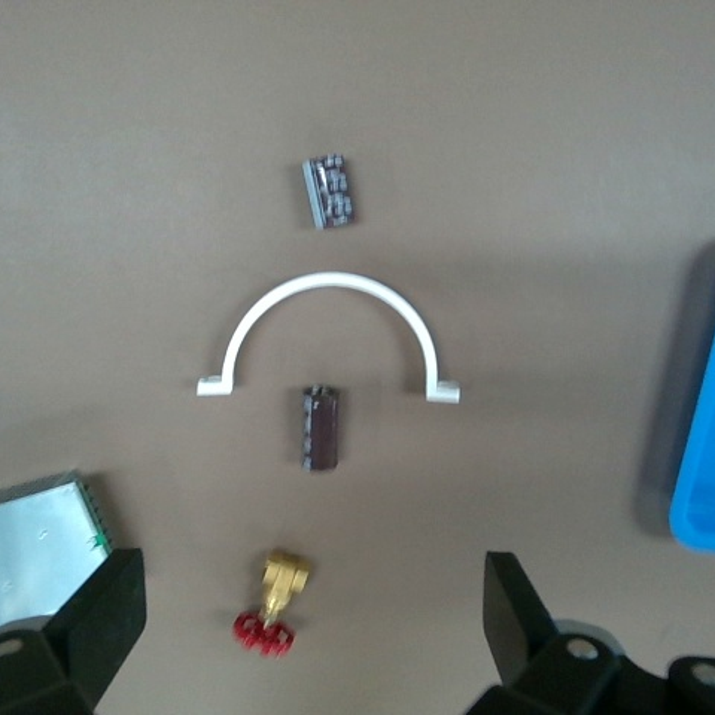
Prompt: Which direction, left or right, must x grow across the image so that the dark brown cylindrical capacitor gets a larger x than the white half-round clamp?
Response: left

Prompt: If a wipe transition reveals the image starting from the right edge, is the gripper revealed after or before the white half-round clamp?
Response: after

